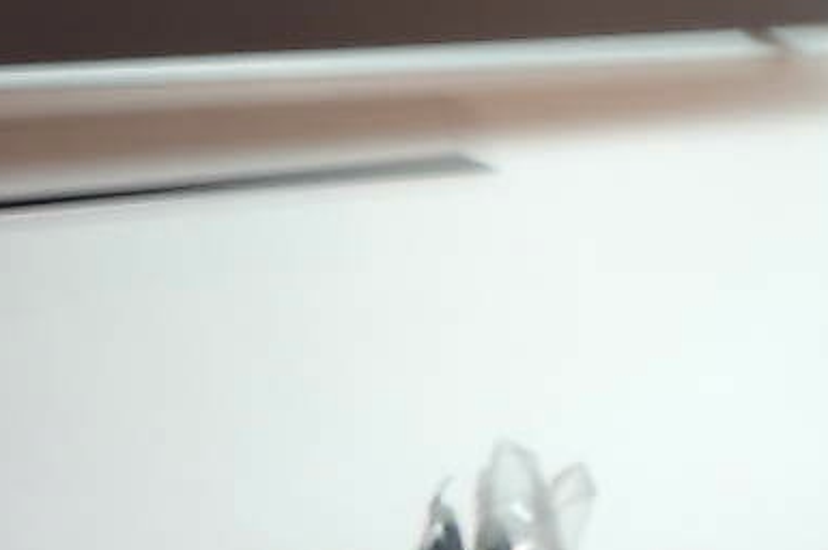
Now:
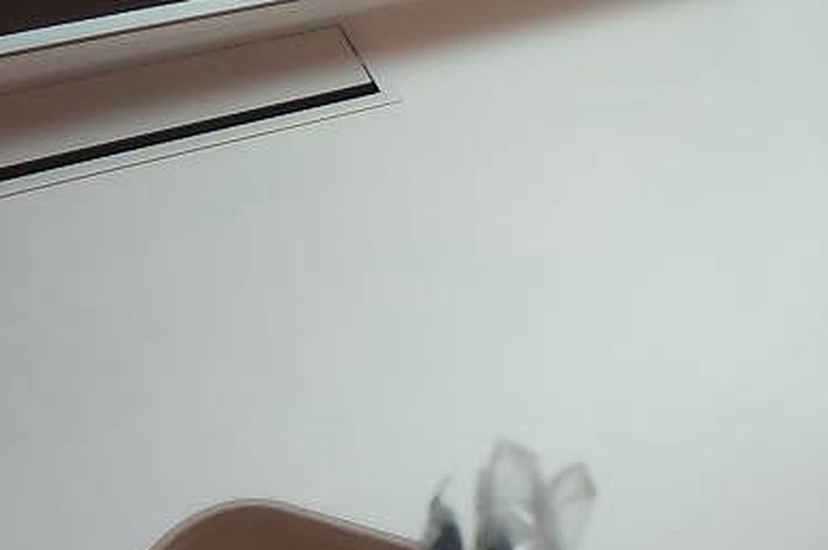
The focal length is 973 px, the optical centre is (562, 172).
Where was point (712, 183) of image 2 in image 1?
[818, 307]
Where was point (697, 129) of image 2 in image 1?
[804, 251]
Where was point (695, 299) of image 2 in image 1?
[798, 425]
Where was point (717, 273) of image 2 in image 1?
[820, 401]
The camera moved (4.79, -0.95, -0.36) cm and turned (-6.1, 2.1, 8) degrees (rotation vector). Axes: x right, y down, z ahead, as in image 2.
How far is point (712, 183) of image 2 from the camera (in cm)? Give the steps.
Same point in image 1: (818, 307)
Lens distortion: small
Corrected for the turn = (818, 307) rotated by (6.1, -2.1, -8) degrees = (787, 168)
Disparity in x = 787 - 712 = 75 px
Pixels from centre = 787 - 562 = 225 px
Depth = (focal length * move right - pixels from centre * move ahead) / disparity = (973 * 4.79 - 225 * (-0.36)) / 75 = (4660.67 - (-81)) / 75 = 4741.67 / 75 = 63.2 cm
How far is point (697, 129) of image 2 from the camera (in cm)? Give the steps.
Same point in image 1: (804, 251)
Lens distortion: small
Corrected for the turn = (804, 251) rotated by (6.1, -2.1, -8) degrees = (768, 116)
Disparity in x = 768 - 697 = 71 px
Pixels from centre = 768 - 562 = 206 px
Depth = (focal length * move right - pixels from centre * move ahead) / disparity = (973 * 4.79 - 206 * (-0.36)) / 71 = (4660.67 - (-74.16)) / 71 = 4734.83 / 71 = 66.7 cm
